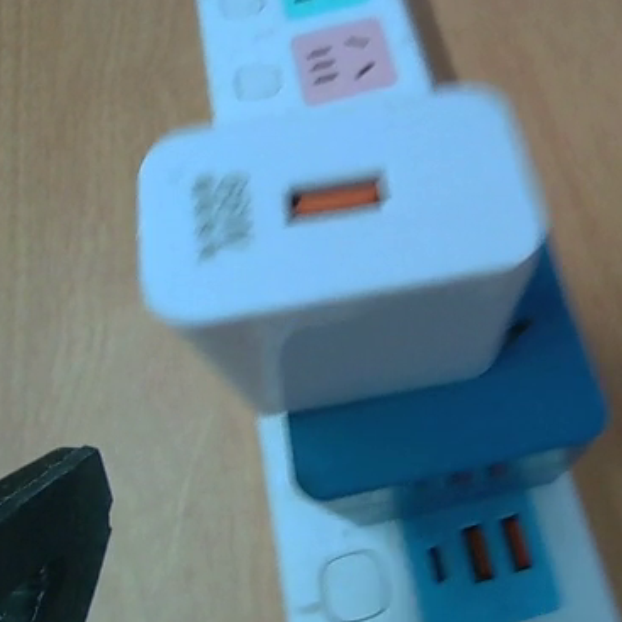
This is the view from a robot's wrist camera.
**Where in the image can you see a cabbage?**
This photo doesn't show any cabbage.

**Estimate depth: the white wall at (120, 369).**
This photo doesn't show any white wall.

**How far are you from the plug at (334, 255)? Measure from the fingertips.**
3.7 centimeters

